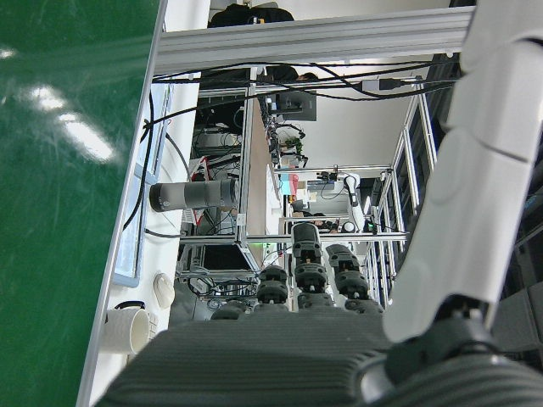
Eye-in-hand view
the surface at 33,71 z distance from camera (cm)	23.5
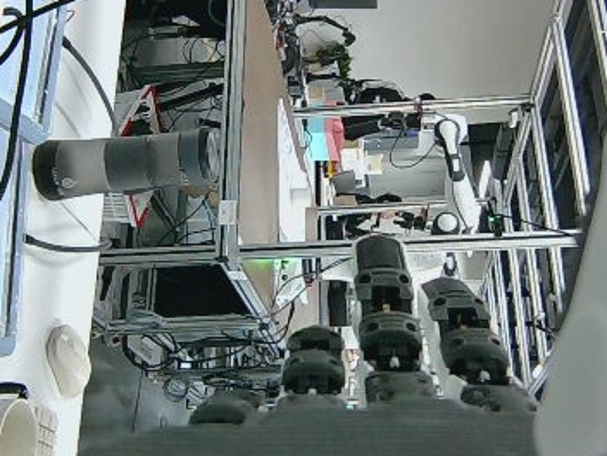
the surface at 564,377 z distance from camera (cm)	7.7
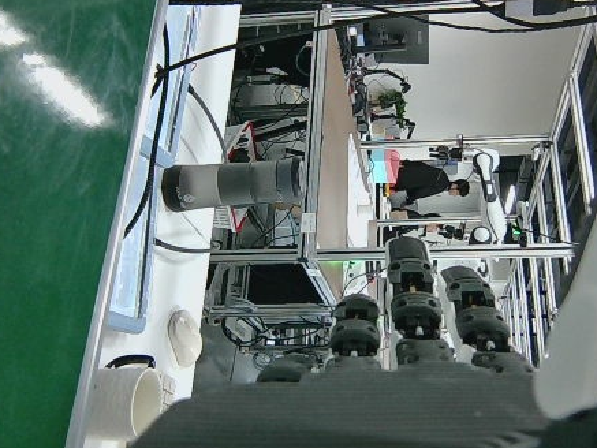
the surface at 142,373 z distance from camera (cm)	79.6
